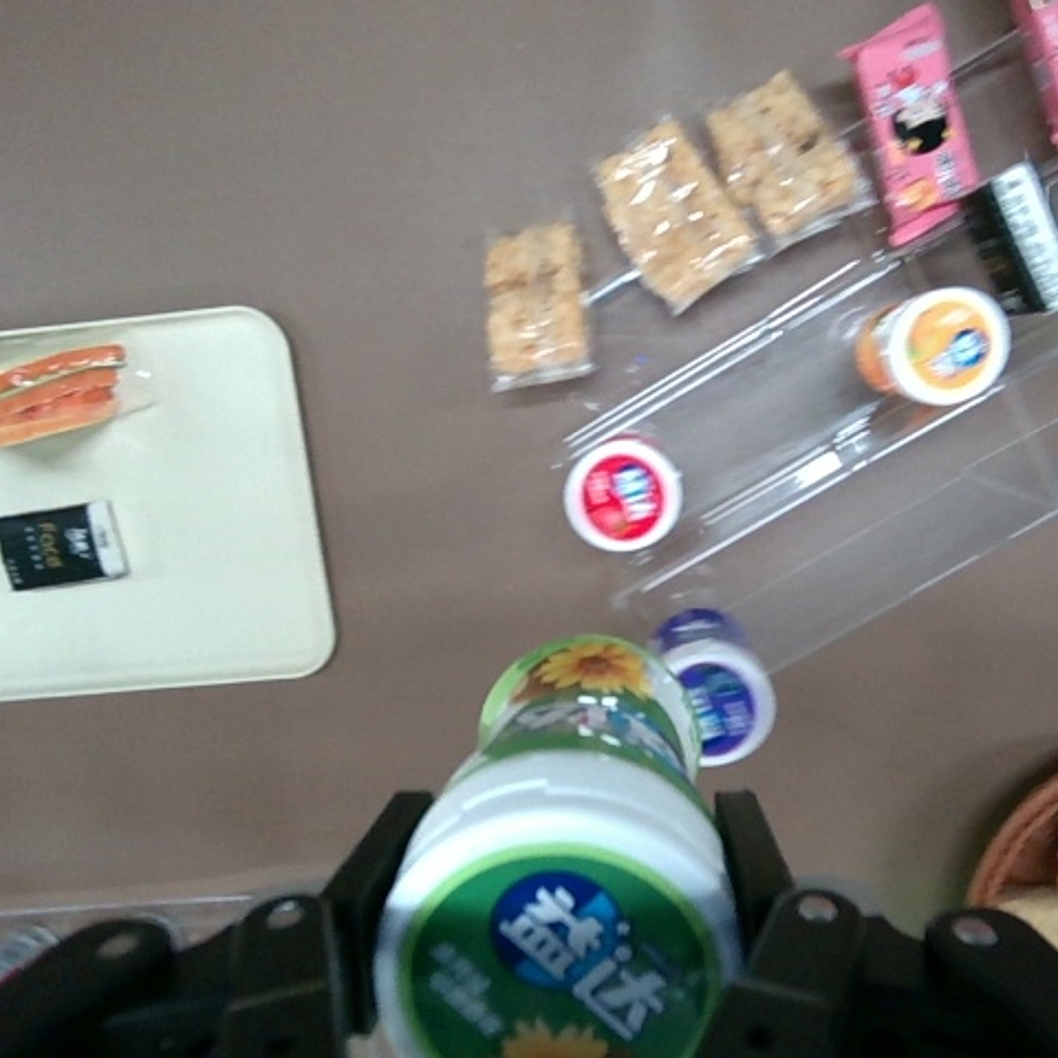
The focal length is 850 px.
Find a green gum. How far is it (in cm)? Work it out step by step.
Pixel: (567, 871)
Edges: (408, 846), (721, 846)
Apparent span = 721 - 408 = 313 px
Real span ≈ 4.5 cm
Depth = focal length · real span / apparent span = 850 · 4.5 / 313 = 12.2 cm
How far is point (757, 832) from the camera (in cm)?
12.7
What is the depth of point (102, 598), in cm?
62.4
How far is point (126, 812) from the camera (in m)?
0.66
